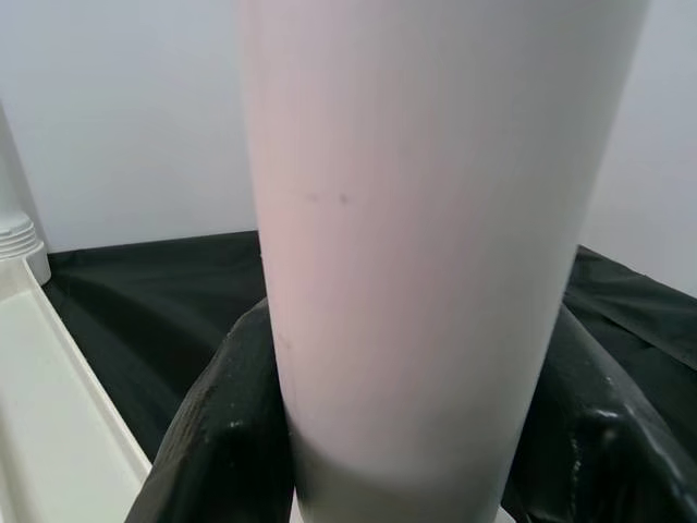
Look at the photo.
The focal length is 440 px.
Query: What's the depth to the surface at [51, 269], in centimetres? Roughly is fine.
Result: Roughly 43 cm
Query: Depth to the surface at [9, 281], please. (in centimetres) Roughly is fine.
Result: Roughly 41 cm
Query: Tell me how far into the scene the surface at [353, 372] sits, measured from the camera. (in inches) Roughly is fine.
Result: Roughly 2 in
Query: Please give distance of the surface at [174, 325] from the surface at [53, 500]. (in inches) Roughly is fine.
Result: Roughly 8 in
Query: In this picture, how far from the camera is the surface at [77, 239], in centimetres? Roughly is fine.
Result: Roughly 43 cm
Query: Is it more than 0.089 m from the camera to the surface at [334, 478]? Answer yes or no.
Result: No
